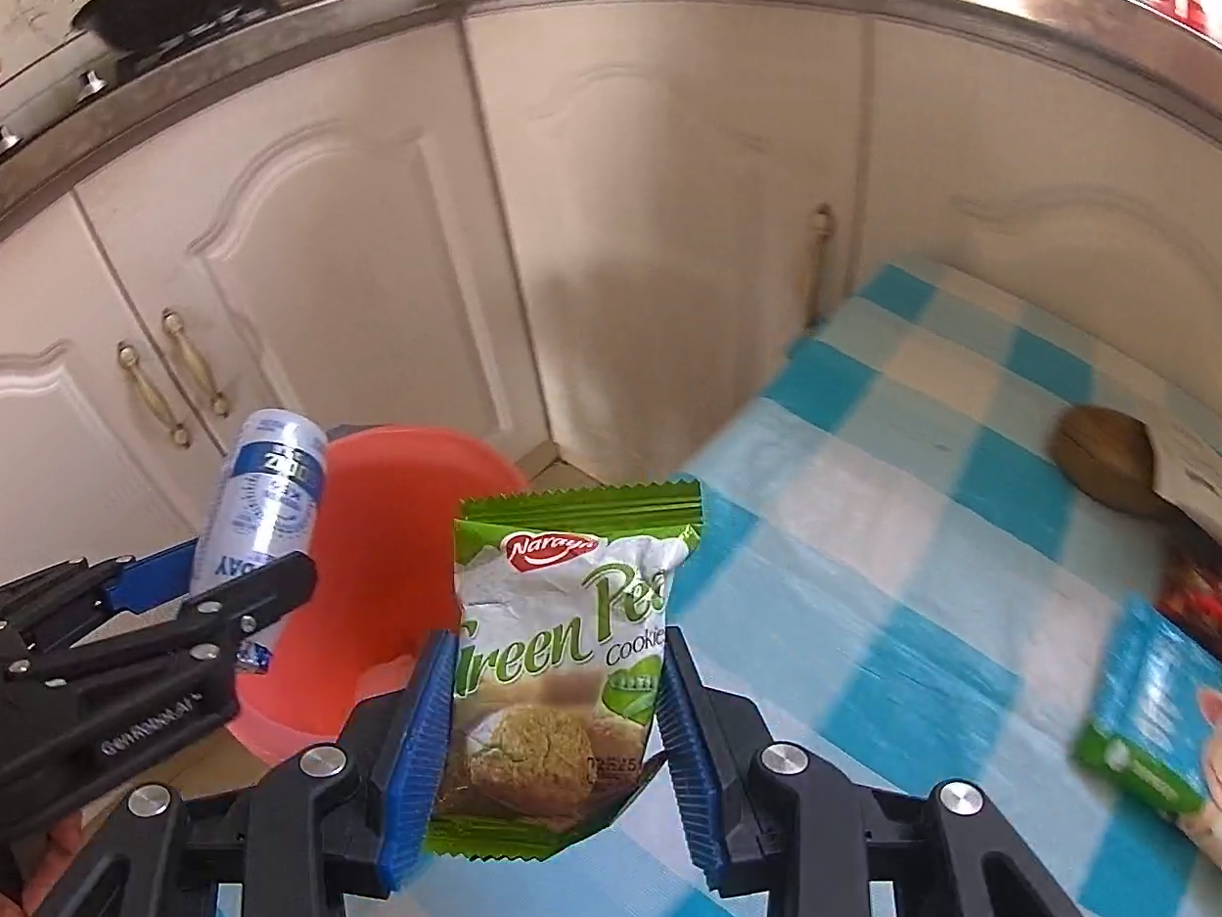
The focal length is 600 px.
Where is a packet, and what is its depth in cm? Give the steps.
Position in the image: (561, 577)
Edges: (458, 657), (660, 675)
Size in the image = √((660 - 458)² + (675 - 657)²) = 203 px
Real size ≈ 3.7 cm
Distance = focal length · real size / size in the image = 600 · 3.7 / 203 = 10.9 cm
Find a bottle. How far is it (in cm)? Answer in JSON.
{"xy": [273, 476], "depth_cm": 19.6}
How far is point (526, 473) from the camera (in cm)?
95.1
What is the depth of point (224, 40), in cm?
32.6
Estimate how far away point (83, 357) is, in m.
0.402
